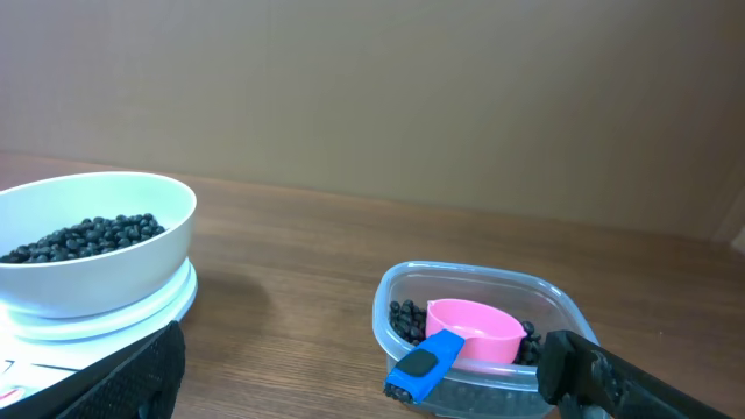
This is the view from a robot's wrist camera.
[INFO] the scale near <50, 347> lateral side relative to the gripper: Left
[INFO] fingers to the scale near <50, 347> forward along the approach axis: 13.6 centimeters
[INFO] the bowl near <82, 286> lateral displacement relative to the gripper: 19.9 centimeters left
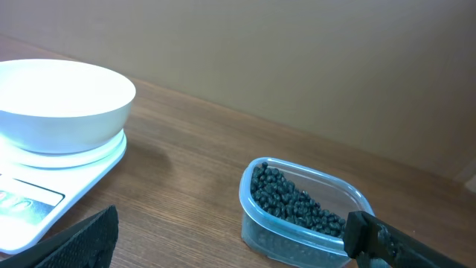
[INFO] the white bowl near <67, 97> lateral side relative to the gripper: Left
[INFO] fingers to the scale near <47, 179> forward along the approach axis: 14.6 centimeters
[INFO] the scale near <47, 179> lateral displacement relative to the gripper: 21.0 centimeters left
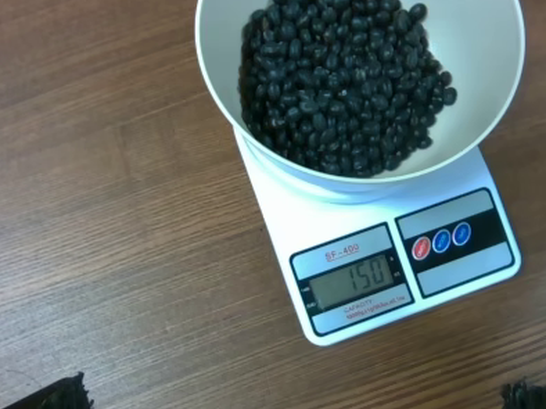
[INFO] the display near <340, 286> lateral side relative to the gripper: Right
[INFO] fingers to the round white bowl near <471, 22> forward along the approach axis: 22.3 centimeters
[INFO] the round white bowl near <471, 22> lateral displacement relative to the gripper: 9.6 centimeters right
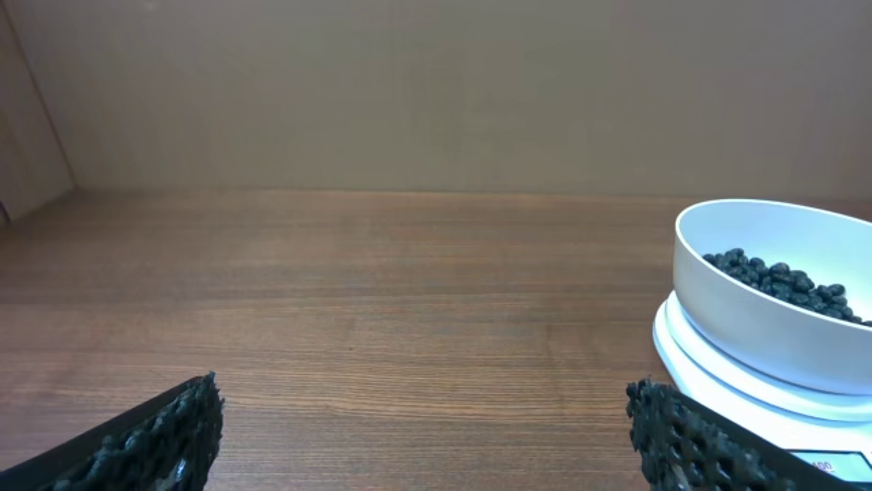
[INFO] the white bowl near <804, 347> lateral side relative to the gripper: Right
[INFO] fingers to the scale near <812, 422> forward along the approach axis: 11.9 centimeters
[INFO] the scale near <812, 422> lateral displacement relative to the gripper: 22.5 centimeters right
